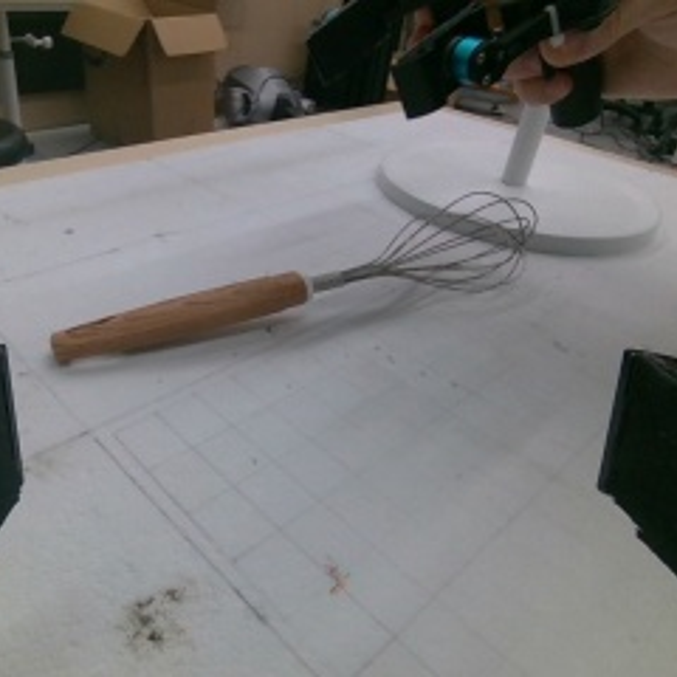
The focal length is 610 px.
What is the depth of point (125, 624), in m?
0.17
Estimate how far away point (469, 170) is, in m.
0.51
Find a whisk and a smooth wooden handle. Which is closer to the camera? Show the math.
Whisk: at (458, 246), depth: about 40.2 cm
Smooth wooden handle: at (179, 317), depth: about 27.5 cm
Comparison: 27.5 < 40.2
Closer to the camera: smooth wooden handle
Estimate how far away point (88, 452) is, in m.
0.22
